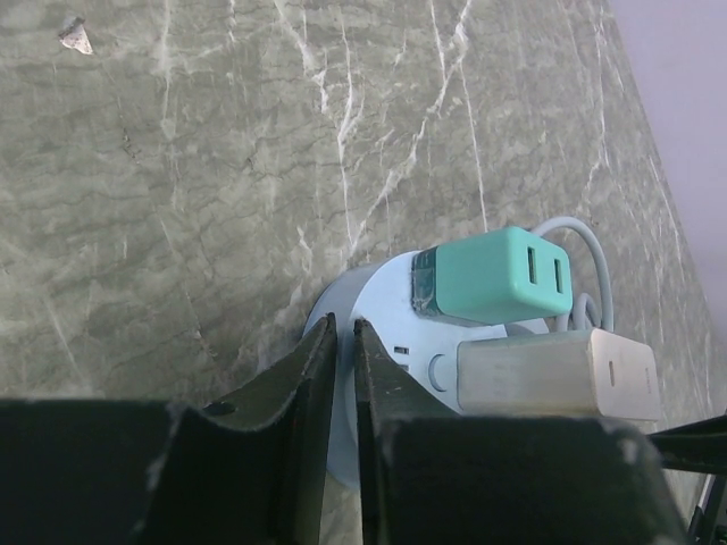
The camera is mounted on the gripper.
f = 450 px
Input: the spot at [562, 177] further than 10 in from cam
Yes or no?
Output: Yes.
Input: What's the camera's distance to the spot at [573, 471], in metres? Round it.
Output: ~0.03 m.
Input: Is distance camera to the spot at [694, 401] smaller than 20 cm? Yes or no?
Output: No.
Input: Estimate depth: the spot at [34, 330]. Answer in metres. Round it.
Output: ~0.12 m.
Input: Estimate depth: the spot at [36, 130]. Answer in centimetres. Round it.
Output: ~13 cm.
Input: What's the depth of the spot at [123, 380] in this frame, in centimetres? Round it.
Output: ~13 cm.
